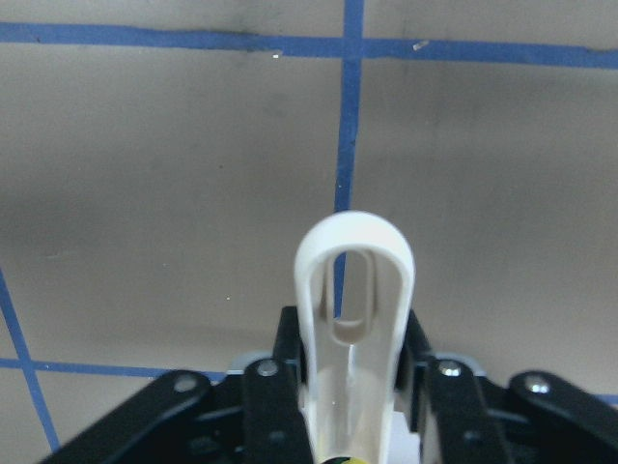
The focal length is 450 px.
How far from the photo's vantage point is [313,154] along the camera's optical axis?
0.863 ft

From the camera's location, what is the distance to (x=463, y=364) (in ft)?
0.352

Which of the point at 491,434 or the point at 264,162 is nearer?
the point at 491,434

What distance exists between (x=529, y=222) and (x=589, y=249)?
0.044 metres

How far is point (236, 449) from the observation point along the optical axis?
0.350 feet

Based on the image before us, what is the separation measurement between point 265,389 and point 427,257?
0.207 m

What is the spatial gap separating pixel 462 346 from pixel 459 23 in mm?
207

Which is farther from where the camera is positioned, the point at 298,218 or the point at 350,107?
the point at 298,218

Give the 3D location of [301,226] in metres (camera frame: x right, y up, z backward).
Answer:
(-0.007, 0.003, -0.283)

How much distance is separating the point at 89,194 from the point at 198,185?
7.1 centimetres

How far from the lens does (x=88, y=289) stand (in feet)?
1.027

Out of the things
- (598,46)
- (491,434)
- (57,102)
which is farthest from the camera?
(57,102)

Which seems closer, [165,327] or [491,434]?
[491,434]

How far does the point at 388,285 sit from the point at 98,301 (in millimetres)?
258

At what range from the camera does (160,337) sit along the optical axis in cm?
32.5

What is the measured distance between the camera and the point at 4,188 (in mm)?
284

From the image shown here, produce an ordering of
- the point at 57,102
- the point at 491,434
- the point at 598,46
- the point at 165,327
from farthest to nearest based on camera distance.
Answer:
the point at 165,327
the point at 57,102
the point at 598,46
the point at 491,434

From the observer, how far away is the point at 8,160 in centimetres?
27.7

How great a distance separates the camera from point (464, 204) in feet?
0.887

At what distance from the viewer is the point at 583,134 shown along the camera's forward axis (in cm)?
25.0

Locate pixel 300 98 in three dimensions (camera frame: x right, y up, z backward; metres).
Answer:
(-0.007, 0.074, -0.250)

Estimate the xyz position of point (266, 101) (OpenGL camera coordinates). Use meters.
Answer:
(-0.026, 0.073, -0.253)

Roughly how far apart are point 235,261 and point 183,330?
0.230 feet
